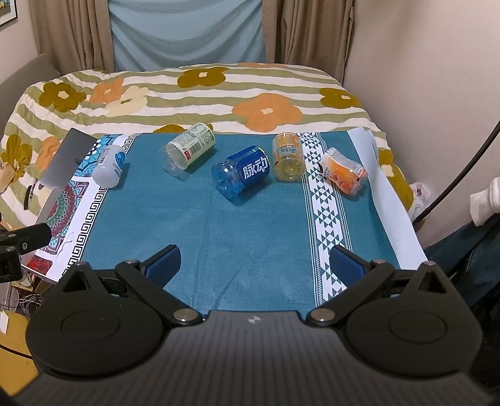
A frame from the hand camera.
### Getting the blue cup at 242,174 to the white cup at 108,167 means moving it which way on screen, right or left?
left

### Moving the green-label cup at 190,149 toward the yellow cup at 287,156: is that a move to the left or to the right in this view?
right

### Taking the orange cup at 342,171 as the fixed target, in which direction, right or left, must the blue cloth at 250,225 travel within the frame?
right

### Is the yellow cup at 287,156 too wide for a parallel gripper with a 0.1 metres stroke? Write 1 for yes and 0 for no.
0

### For grasp planning: is the width of the blue cup at 242,174 more than 0.1 metres? Write 1 for yes and 0 for no.
0

### Ignoring left and right, is the green-label cup at 190,149 up or down from the blue cloth at 250,225 in the picture?
up

